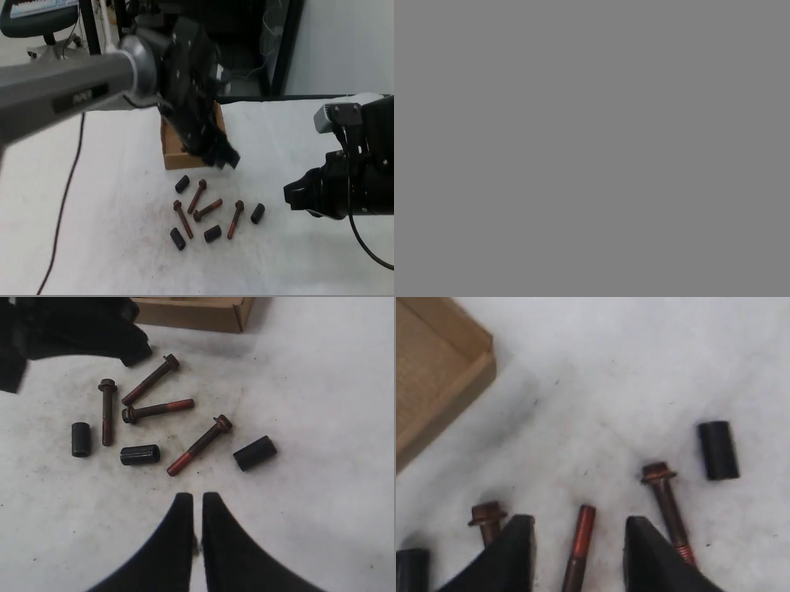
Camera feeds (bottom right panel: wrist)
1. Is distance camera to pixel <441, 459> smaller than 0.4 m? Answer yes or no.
Yes
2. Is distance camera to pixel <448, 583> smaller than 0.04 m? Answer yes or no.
No
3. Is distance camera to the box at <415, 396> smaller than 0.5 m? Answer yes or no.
Yes
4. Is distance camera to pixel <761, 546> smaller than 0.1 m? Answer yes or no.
No
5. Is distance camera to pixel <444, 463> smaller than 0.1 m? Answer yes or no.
No
